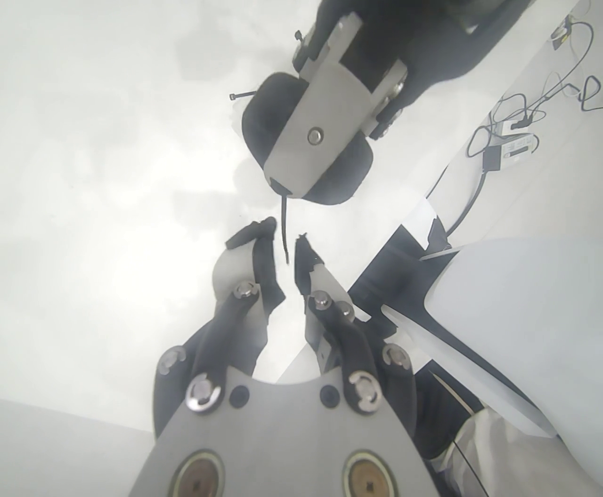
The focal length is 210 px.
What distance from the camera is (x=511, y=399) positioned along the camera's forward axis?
0.232 m

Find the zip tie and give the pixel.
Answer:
(283, 220)

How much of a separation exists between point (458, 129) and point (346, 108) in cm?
35.5

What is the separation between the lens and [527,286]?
0.240m

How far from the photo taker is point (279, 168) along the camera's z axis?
3.20 inches

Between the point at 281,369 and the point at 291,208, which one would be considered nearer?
the point at 291,208

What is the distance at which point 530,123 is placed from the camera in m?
1.149

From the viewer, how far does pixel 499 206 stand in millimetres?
1304

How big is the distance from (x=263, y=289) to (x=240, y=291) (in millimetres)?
12

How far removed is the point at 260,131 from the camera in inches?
3.13

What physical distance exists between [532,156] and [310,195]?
75.48 inches

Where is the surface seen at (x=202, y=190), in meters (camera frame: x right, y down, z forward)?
(-0.097, -0.062, 0.232)

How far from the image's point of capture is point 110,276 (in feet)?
0.762

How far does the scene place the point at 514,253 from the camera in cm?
27.2

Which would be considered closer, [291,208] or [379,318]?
[291,208]

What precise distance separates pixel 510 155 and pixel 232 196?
1.610 metres

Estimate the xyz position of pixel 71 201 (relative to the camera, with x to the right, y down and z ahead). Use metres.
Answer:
(-0.214, -0.045, 0.205)

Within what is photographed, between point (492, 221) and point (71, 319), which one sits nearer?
point (71, 319)
